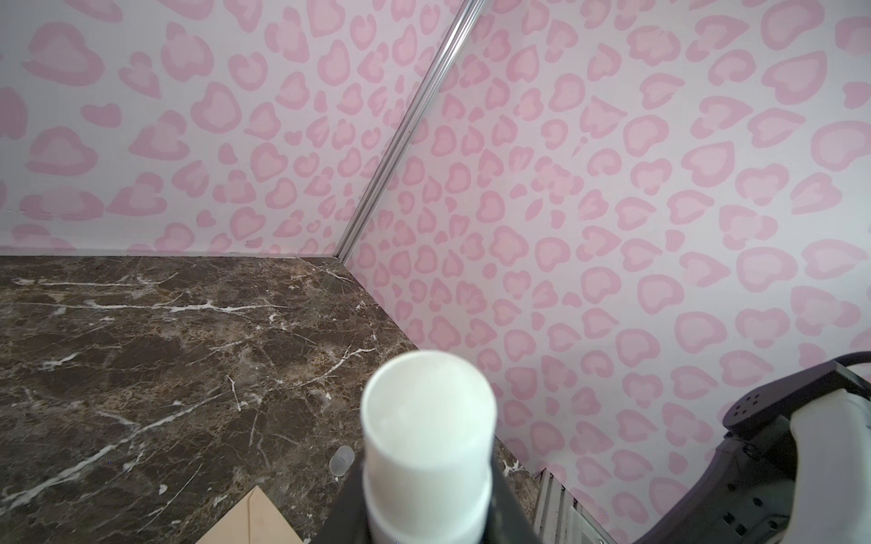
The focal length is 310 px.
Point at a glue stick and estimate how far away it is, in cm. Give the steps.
Pixel: (426, 424)
Opposite edges: (364, 446), (492, 446)
Span in the image = 492 - 364 = 128 px
Physical span: about 2.3 cm
Depth = focal length * physical span / span in the image = 310 * 2.3 / 128 = 5.6 cm
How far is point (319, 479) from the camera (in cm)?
38.2
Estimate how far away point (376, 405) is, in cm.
5.7
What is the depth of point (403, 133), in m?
0.788
